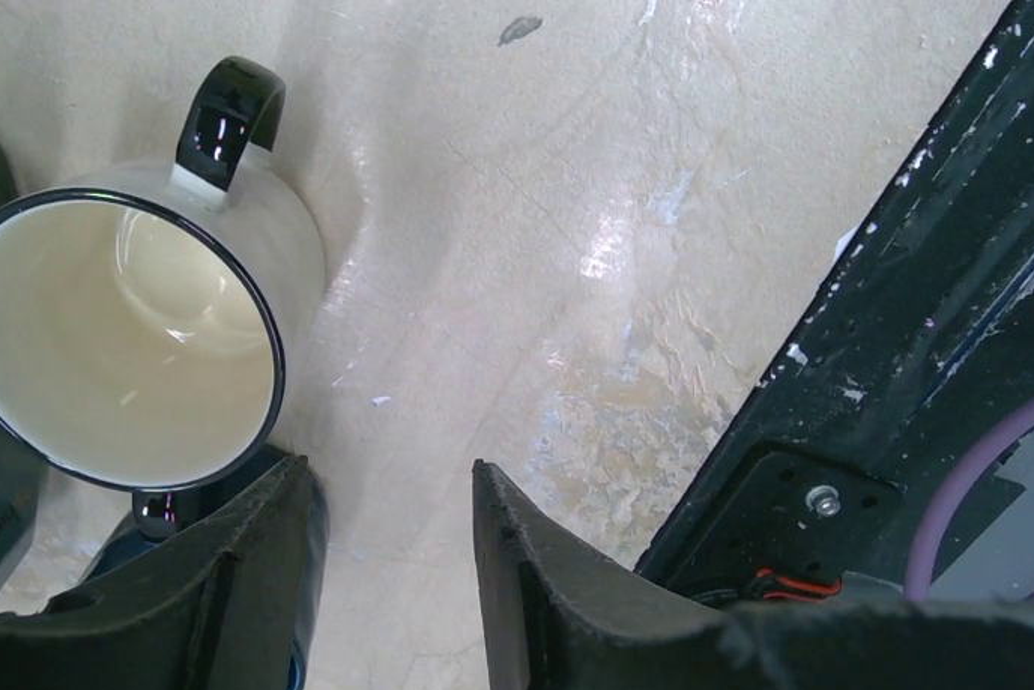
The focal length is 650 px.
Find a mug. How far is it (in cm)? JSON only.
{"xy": [137, 284], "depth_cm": 25.0}
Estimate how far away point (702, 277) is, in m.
0.242
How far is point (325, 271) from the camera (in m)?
0.246
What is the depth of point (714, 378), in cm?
26.2
